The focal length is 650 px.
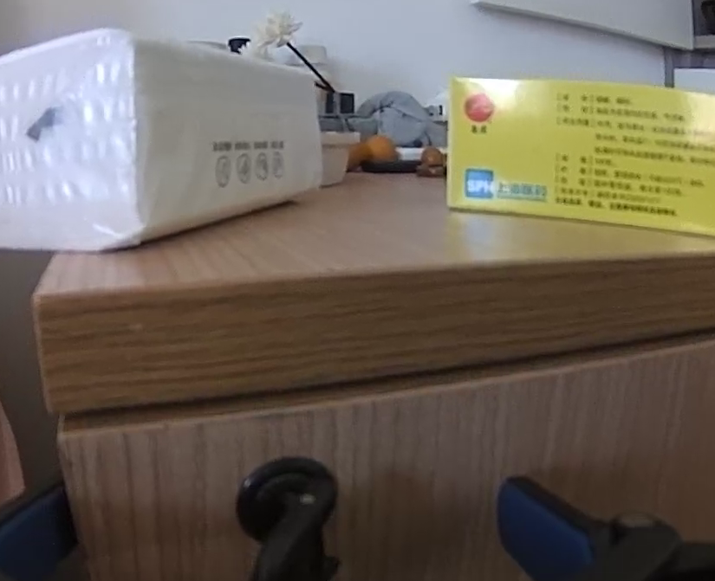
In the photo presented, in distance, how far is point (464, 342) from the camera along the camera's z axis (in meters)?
0.15

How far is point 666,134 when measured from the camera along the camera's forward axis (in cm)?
21.0

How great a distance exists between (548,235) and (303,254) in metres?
0.08

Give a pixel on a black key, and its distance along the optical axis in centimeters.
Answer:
(292, 536), 10.9 centimeters

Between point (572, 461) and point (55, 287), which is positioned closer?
point (55, 287)

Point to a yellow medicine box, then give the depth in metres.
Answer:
[652,159], 0.215 metres

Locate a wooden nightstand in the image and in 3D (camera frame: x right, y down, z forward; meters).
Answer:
(478,311), at (0.028, 0.005, 0.149)

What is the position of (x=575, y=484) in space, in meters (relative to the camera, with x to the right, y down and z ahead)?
(0.061, 0.053, 0.165)

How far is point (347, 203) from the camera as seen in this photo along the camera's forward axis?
0.26 metres

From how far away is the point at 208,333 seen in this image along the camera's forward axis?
127 mm

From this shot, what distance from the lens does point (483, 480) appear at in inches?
6.02

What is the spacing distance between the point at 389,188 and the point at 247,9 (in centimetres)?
31.1

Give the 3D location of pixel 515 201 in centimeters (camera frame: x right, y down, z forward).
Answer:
(6.1, -3.4, 24.0)

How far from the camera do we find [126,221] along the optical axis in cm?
15.2

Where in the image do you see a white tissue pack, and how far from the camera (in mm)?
[123,138], 148 mm

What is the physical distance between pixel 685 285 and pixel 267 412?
129 mm

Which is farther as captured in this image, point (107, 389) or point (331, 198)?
point (331, 198)

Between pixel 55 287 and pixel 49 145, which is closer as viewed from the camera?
pixel 55 287

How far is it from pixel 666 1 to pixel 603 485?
77.1cm

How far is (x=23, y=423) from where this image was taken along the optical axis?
490 mm

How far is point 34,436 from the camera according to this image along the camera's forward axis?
48.6cm
